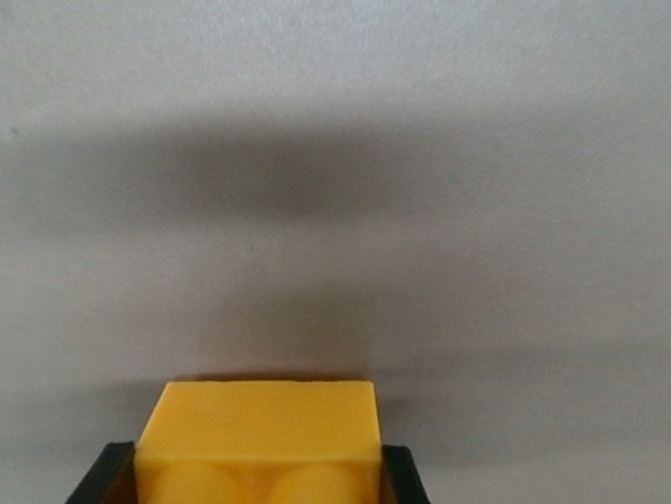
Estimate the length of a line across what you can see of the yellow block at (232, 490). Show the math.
True span ~ 5.7 cm
Edges: (137, 489), (377, 494)
Span in the image = sqrt((377 - 137)**2 + (494 - 489)**2) = 240 px
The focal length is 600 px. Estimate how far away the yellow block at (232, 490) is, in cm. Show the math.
Depth = focal length * true span / span in the image = 600 * 5.7 / 240 = 14.2 cm
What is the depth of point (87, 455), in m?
0.199
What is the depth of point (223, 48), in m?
0.158
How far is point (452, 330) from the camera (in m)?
0.181
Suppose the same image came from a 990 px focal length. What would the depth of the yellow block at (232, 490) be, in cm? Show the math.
Depth = focal length * true span / span in the image = 990 * 5.7 / 240 = 23.5 cm
